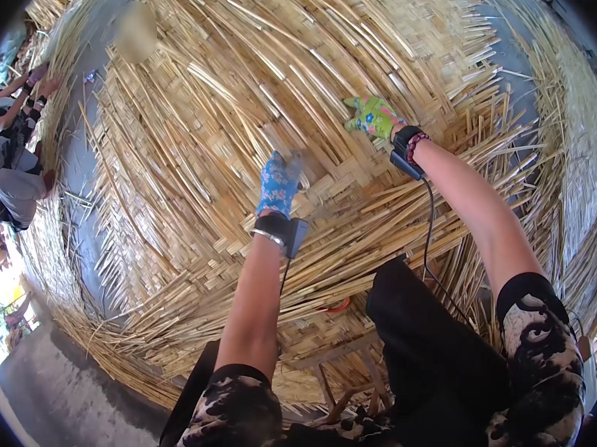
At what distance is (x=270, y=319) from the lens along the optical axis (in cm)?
29.4

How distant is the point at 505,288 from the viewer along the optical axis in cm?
13.9

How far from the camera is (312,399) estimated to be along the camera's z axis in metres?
0.722

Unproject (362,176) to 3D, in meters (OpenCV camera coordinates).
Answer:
(0.131, -0.096, 0.450)

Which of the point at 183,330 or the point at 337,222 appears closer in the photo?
the point at 337,222

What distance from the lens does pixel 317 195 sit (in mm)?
462

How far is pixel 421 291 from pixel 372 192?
23.0 centimetres

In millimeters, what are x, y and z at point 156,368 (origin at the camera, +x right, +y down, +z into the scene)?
(-714, 724, 817)

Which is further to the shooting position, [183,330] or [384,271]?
[183,330]

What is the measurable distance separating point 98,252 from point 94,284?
0.778 feet

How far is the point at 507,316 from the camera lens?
4.88 inches

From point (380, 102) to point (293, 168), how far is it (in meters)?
0.193

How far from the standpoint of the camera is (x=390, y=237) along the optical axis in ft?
1.453

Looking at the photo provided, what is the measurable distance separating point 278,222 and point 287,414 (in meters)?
0.989

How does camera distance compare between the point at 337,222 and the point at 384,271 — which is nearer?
the point at 384,271

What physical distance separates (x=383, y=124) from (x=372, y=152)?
10.8 cm

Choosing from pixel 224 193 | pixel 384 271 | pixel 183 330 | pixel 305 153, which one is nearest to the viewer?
pixel 384 271

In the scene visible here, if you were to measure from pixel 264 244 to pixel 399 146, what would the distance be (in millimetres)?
254

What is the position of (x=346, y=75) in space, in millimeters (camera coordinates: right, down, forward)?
(101, -316, 406)

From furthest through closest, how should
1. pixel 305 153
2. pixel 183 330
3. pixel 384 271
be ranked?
1. pixel 183 330
2. pixel 305 153
3. pixel 384 271

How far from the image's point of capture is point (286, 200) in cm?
35.8

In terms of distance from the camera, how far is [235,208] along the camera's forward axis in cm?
51.0

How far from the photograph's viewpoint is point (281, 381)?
70.5 centimetres
